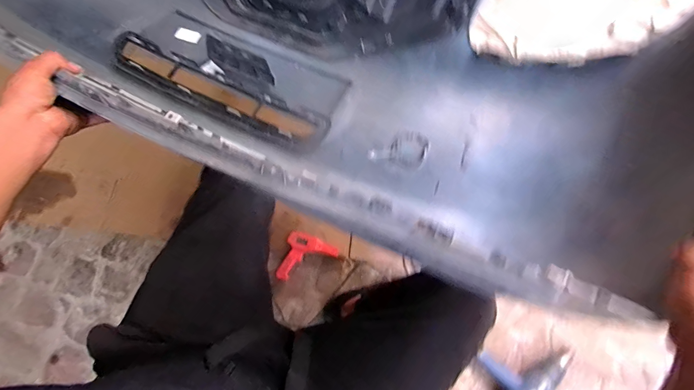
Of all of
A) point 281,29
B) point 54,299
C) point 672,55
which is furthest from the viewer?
point 54,299

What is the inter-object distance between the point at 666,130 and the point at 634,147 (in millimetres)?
42

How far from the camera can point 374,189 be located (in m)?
0.579

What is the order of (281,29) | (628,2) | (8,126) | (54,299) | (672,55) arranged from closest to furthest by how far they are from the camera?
(8,126)
(672,55)
(281,29)
(54,299)
(628,2)

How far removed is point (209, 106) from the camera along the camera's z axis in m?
0.645

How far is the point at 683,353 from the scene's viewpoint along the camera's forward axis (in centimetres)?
27.0

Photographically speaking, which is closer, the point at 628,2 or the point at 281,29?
the point at 281,29

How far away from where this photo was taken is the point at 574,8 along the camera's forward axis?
1.325 metres

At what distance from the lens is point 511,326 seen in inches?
38.40

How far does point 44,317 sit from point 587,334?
161.2 centimetres

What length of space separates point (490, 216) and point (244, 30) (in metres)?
0.701

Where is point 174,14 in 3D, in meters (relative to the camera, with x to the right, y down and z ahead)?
(-0.415, -0.437, 0.757)

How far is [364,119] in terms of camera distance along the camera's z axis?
0.627 meters

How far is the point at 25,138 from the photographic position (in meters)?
0.379

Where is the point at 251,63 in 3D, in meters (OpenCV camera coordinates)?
(-0.203, -0.280, 0.668)

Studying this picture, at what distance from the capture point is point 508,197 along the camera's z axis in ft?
1.746

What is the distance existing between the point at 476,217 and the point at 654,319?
0.259m

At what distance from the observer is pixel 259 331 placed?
19.20 inches

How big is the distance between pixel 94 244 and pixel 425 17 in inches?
46.03

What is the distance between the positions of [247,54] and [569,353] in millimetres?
1182

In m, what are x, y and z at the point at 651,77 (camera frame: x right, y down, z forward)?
(0.490, -0.189, 0.505)

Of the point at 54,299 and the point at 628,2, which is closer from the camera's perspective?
the point at 54,299

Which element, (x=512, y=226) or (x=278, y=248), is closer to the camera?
(x=512, y=226)
